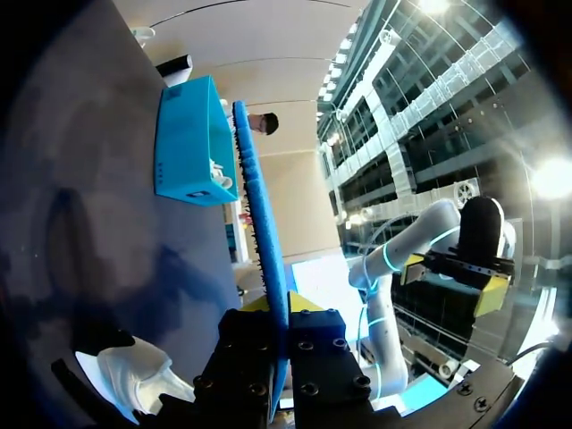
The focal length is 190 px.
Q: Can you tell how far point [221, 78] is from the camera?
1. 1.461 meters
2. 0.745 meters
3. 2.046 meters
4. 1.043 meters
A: 1. 1.461 meters
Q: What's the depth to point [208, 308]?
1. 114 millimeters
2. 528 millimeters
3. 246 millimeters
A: 2. 528 millimeters
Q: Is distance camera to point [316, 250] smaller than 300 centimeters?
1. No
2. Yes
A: 2. Yes
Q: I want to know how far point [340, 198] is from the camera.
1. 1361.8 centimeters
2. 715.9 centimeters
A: 2. 715.9 centimeters
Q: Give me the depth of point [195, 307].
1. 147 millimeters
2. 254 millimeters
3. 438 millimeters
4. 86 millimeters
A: 3. 438 millimeters
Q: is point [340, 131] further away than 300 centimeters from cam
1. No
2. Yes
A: 2. Yes
